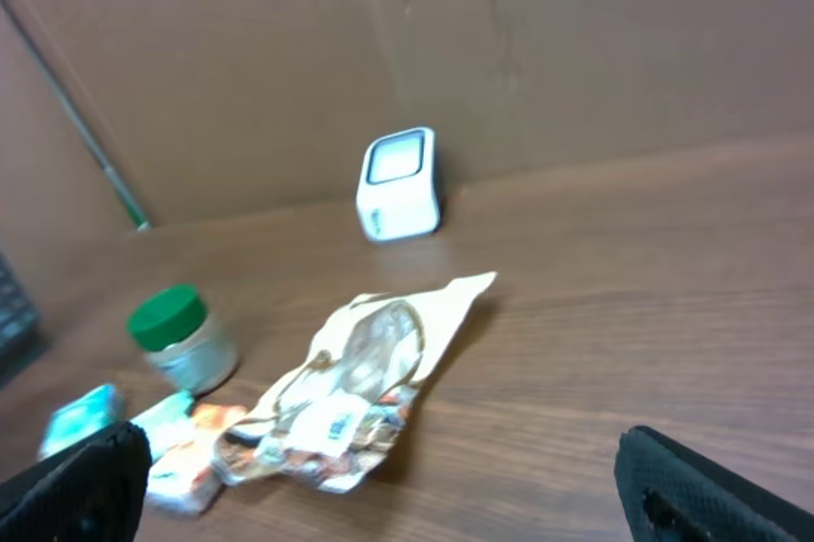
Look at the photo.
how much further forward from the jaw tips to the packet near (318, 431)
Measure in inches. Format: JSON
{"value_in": 6.1}
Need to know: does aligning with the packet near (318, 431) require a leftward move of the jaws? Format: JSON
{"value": true}
